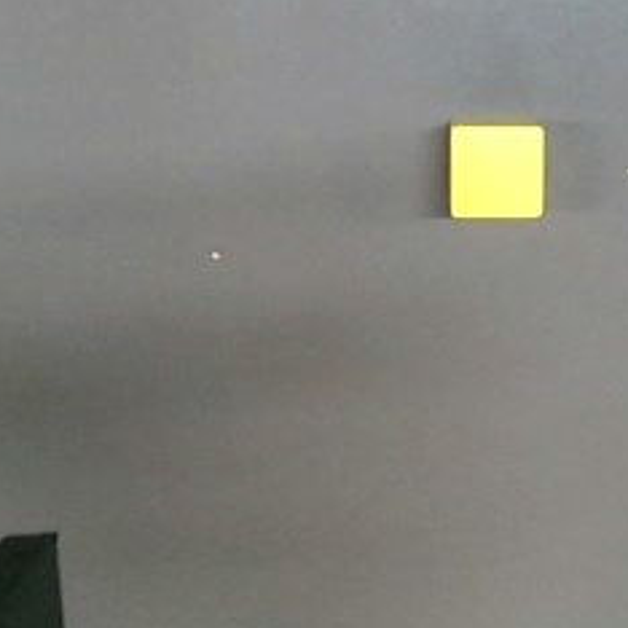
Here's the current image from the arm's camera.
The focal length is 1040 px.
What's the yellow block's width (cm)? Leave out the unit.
5.0
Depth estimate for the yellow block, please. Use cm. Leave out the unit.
56.9
